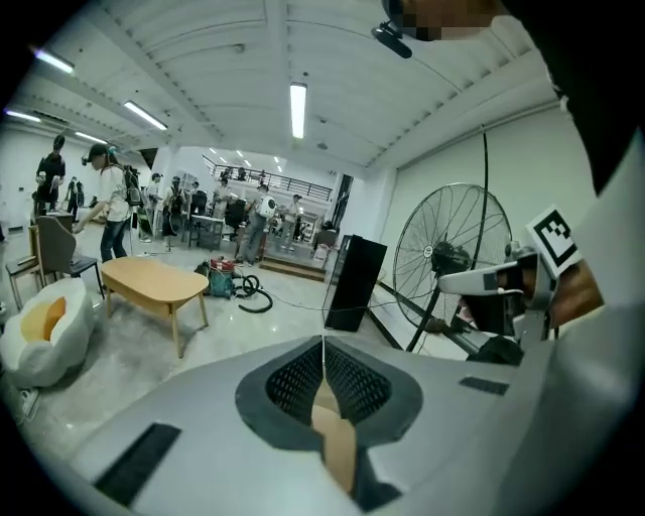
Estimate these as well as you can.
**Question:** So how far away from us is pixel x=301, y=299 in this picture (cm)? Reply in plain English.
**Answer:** Measured from the camera, pixel x=301, y=299 is 224.8 centimeters away.

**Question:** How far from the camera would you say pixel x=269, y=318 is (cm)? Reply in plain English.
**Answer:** Pixel x=269, y=318 sits 156.2 centimeters from the camera.

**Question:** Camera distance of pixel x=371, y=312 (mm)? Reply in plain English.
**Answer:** Pixel x=371, y=312 appears at a camera distance of 2268 millimeters.

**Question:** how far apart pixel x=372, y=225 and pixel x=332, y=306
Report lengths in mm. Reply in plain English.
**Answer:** Straight-line distance, pixel x=372, y=225 to pixel x=332, y=306: 1853 millimeters.

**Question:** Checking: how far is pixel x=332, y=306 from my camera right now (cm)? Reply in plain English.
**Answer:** In camera coordinates, pixel x=332, y=306 has a depth of 162.2 centimeters.

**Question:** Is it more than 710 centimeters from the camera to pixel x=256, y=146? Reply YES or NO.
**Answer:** NO.

